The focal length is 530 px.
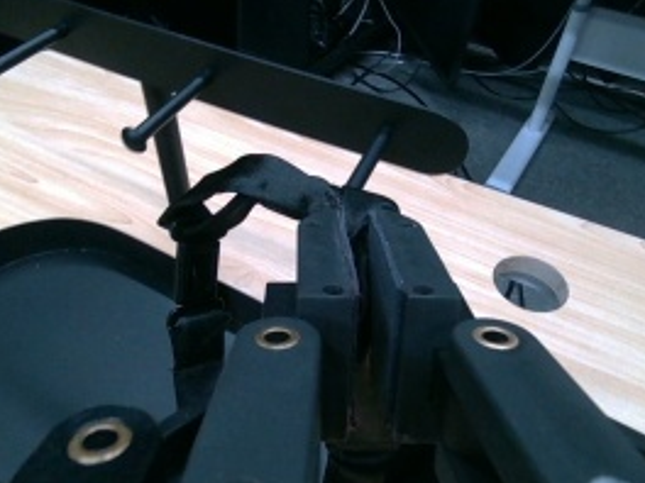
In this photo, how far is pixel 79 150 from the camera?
0.450 m

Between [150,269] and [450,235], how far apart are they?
0.213 metres

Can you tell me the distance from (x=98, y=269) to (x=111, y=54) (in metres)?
0.193

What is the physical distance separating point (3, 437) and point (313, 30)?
1.556 metres

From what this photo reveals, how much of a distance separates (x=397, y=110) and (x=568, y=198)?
1422mm

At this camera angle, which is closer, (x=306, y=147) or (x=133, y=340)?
(x=133, y=340)

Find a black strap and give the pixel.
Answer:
[252,189]

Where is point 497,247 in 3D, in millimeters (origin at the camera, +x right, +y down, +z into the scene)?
(126, 4, 385)

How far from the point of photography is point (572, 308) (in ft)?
1.144

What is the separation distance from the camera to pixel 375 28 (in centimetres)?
180.6

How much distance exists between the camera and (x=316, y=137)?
180 mm

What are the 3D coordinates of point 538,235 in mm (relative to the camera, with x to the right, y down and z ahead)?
(160, -5, 396)

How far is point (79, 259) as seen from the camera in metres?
0.359

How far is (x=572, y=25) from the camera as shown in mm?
1364

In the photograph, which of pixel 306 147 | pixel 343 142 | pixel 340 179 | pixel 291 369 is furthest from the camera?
pixel 306 147

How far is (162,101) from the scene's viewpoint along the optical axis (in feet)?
0.687

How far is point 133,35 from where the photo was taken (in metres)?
0.187

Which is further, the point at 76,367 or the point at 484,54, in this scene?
the point at 484,54
